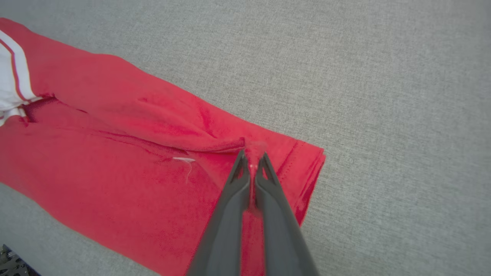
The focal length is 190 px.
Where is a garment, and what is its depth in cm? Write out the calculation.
Pixel: (120, 148)
Edge pixels: (96, 241), (168, 82)
Span in pixels = √((168 − 96)² + (241 − 82)²) = 175 px
Actual span ≈ 14.9 cm
Depth = focal length × actual span ÷ span in pixels = 190 × 14.9 ÷ 175 = 16.2 cm
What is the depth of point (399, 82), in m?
0.160
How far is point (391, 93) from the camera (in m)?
0.157
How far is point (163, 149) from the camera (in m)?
0.158
